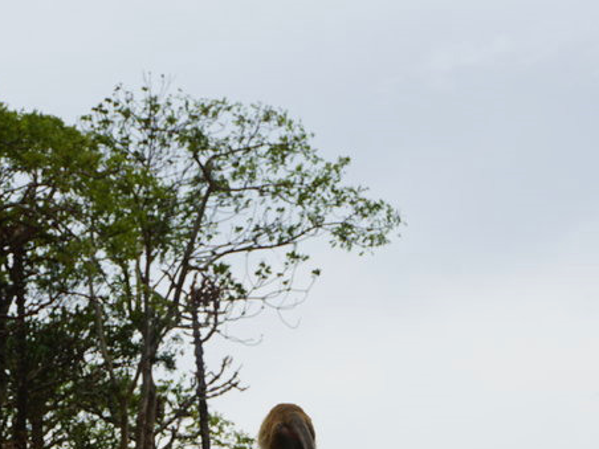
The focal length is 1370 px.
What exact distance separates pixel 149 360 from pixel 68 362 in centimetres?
235

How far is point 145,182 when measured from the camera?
2710cm

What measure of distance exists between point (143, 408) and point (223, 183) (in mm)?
5180

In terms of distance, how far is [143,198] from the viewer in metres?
27.1

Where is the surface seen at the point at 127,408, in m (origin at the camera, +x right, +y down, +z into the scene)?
(-3.54, 3.80, 27.89)

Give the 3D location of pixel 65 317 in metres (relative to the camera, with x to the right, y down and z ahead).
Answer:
(-4.76, 1.88, 27.52)

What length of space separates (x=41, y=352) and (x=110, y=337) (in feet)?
5.28

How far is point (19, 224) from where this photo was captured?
25186mm

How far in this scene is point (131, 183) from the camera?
86.2ft

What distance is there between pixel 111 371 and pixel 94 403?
1413 millimetres

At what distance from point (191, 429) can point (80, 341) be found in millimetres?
3991

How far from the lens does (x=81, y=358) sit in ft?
90.6

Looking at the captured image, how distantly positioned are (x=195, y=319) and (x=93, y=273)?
9.45 feet

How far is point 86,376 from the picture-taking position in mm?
27603

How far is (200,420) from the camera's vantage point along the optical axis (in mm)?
27860

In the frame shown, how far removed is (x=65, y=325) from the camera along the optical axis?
1082 inches

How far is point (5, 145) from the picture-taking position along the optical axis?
2219 centimetres

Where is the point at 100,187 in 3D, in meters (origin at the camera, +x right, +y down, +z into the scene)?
(-3.43, -0.64, 23.40)
